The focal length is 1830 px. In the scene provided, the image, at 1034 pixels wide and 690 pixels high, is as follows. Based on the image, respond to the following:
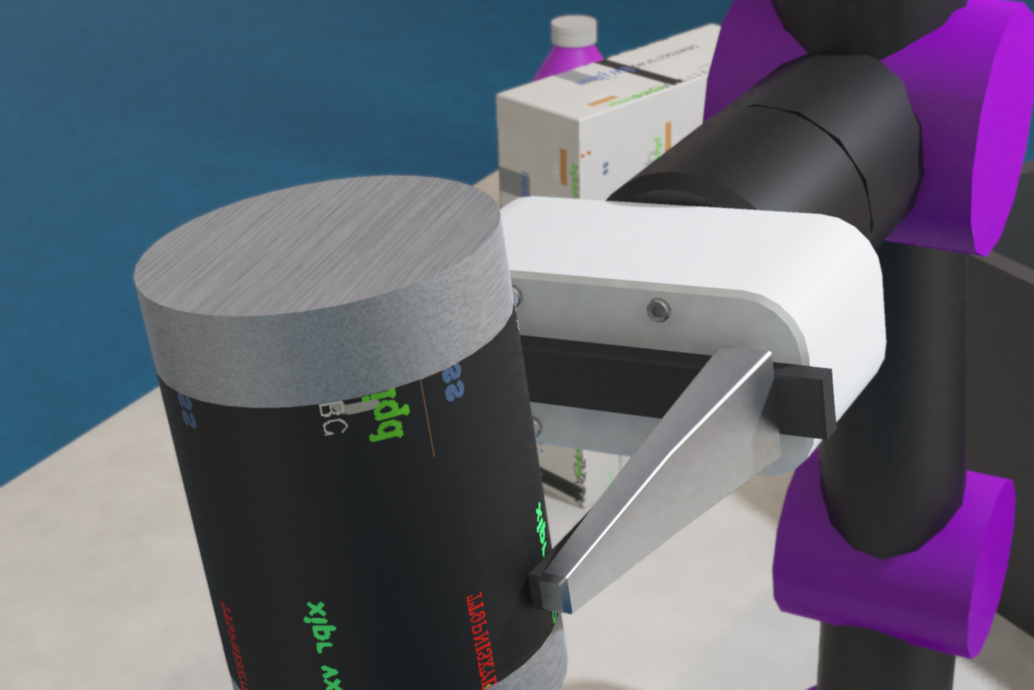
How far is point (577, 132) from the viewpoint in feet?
2.831

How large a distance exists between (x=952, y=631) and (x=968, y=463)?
0.212 m

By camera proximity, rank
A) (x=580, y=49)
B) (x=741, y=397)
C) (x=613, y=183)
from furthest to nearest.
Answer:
(x=580, y=49) > (x=613, y=183) > (x=741, y=397)

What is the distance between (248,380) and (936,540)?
42.8 cm

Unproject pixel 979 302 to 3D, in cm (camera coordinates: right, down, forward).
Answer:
(20.7, -1.9, 81.8)

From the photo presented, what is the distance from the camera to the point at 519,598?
29.9cm

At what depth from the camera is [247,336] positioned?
0.879ft

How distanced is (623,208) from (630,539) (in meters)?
0.110

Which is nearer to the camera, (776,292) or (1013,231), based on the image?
(776,292)

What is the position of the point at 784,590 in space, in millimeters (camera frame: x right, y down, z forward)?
(99, 91, 679)

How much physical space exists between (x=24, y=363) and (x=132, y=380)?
0.182 metres

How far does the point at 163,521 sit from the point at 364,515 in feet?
2.288

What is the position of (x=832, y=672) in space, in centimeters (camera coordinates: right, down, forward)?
(12.1, 12.5, 69.9)

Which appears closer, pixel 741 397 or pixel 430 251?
pixel 430 251

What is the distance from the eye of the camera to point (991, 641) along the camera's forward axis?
2.760ft

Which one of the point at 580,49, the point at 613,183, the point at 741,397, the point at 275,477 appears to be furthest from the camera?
the point at 580,49

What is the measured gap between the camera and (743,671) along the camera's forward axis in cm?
82.6

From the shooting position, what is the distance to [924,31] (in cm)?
46.8

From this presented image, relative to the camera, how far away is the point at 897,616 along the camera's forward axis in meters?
0.661

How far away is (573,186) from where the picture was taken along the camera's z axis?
878mm

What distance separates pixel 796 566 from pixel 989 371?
200 mm

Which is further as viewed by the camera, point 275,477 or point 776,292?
point 776,292

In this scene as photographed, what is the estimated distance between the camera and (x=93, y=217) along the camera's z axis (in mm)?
3209
